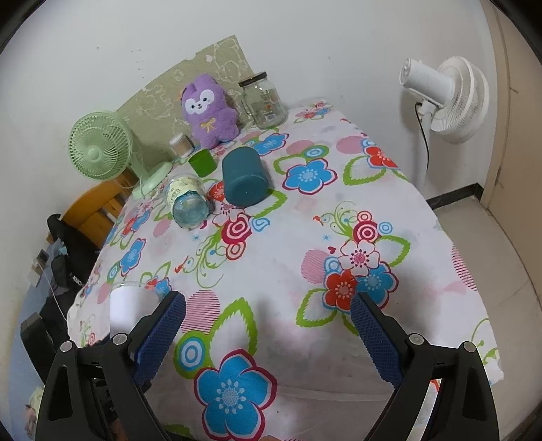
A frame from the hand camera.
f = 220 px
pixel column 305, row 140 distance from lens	39 centimetres
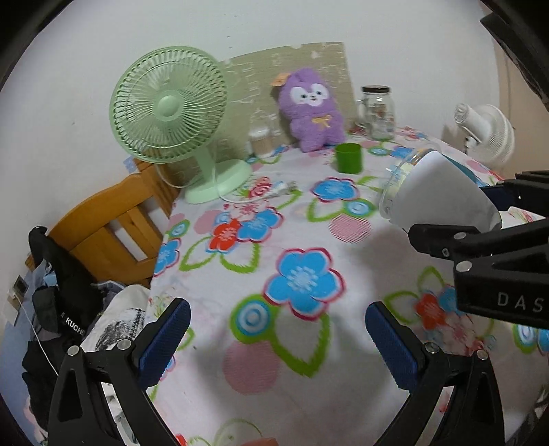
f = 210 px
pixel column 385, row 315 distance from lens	9 centimetres
